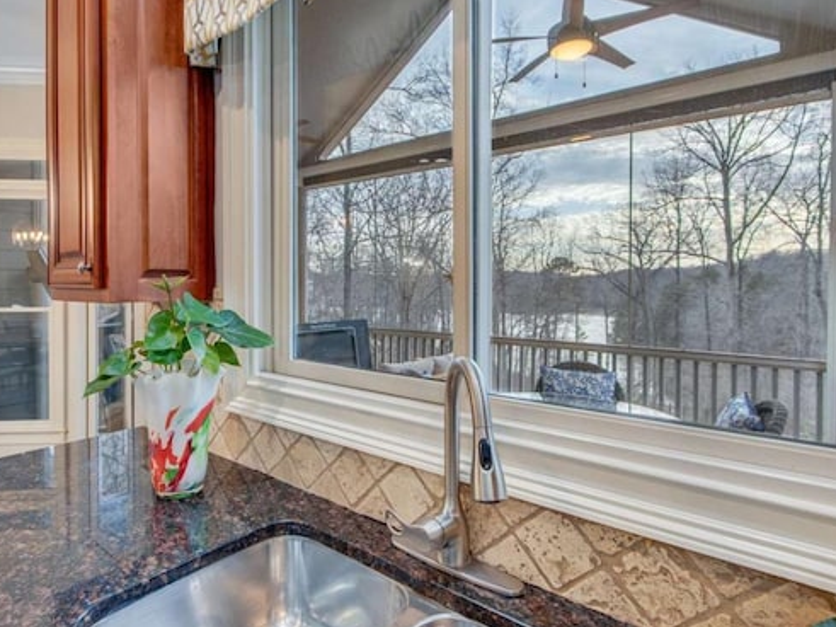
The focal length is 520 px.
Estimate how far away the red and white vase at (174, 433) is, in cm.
117.2
